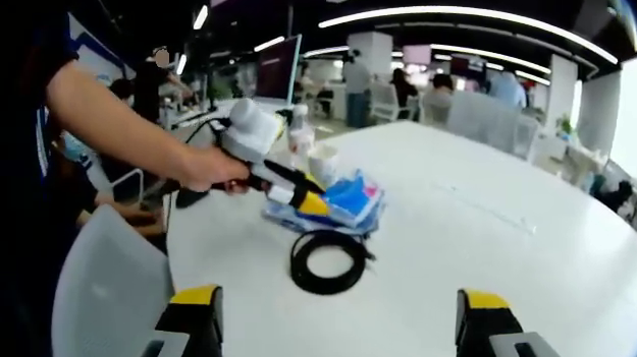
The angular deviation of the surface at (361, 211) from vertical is 68°.
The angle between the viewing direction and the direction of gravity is 63°.
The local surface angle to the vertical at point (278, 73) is 12°.
